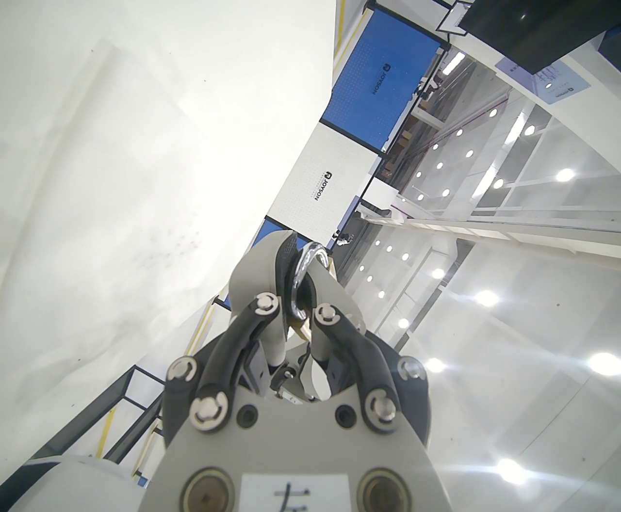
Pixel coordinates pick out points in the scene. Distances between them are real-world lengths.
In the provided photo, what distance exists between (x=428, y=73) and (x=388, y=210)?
9261mm

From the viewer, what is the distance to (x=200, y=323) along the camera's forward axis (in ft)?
12.071

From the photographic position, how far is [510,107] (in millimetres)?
6916

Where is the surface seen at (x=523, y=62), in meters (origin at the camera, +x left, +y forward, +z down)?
(-1.870, 1.715, -1.639)

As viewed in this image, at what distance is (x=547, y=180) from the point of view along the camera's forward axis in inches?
207.45

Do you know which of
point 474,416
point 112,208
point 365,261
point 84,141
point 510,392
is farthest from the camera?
point 365,261

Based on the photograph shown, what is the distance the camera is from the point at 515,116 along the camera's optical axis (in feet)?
21.535

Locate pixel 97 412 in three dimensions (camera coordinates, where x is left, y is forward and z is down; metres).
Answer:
(1.605, 1.680, 1.225)

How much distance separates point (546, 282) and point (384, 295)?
6148mm

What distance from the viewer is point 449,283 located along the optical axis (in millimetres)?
7591

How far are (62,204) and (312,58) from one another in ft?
1.176

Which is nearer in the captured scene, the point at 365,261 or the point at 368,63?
the point at 368,63

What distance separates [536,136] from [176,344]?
10.014 metres

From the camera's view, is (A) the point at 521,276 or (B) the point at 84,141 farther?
(A) the point at 521,276

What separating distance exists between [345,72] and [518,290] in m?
6.117

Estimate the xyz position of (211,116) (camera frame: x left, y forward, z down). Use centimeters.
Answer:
(7.8, 19.4, -12.0)

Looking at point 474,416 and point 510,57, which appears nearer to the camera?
point 510,57

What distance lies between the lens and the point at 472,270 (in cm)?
683.8

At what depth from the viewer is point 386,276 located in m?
10.935

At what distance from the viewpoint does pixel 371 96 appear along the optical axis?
2771mm

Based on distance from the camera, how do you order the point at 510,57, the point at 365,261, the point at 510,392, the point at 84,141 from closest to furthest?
the point at 84,141 → the point at 510,57 → the point at 510,392 → the point at 365,261

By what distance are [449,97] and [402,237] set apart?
22.524 feet

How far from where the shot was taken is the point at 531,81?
2.289 metres
